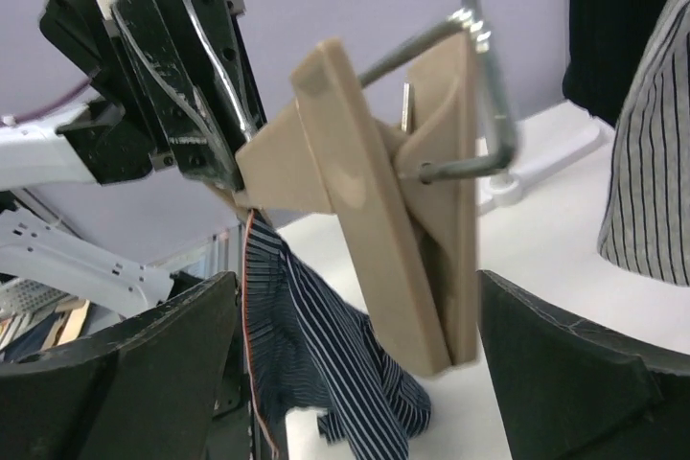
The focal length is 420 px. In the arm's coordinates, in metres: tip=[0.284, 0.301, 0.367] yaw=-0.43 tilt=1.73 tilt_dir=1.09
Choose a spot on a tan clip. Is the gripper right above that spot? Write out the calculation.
Tan clip: at (328, 158)
Where the gripper would land: (353, 277)
Offset right in the picture ~ 0.019 m (measured in the arm's xy plane; from this camera angle, the point appears left of the landing spot)
Offset up in the picture ~ -0.037 m (measured in the arm's xy plane; from this camera angle, the point appears above the landing spot)
Picture right, in the arm's axes = (cos(yaw), sin(yaw)) = (cos(-0.43), sin(-0.43)) = (0.909, -0.417)
Picture up, in the arm's axes = (-sin(yaw), cos(yaw)) = (0.417, 0.909)
Move = offset right * picture right + offset up * picture up = 0.019 * (0.909, -0.417) + (-0.037) * (0.417, 0.909) = (0.002, -0.042) m
Goal = tip + move = (0.284, 0.301) + (0.002, -0.042) = (0.286, 0.259) m
Distance to move = sqrt(0.002**2 + (-0.042)**2) = 0.042 m
Lined up (within 0.02 m)? 0.042 >= 0.02, so no
